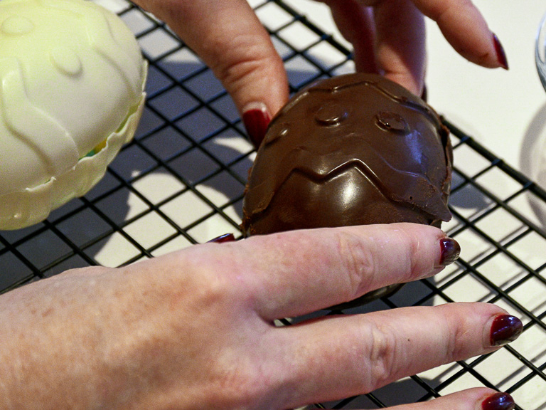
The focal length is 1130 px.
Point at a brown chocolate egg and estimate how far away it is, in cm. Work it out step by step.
Location: (350, 161)
Endpoints: (249, 183), (448, 139)
Apparent size = √((448 − 249)² + (183 − 139)²) = 204 px
Actual size ≈ 6.4 cm
Distance from the camera = focal length × actual size ÷ apparent size = 1130 × 6.4 ÷ 204 = 35.5 cm
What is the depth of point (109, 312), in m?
0.303
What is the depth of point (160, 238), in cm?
40.6
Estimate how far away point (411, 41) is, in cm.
42.6
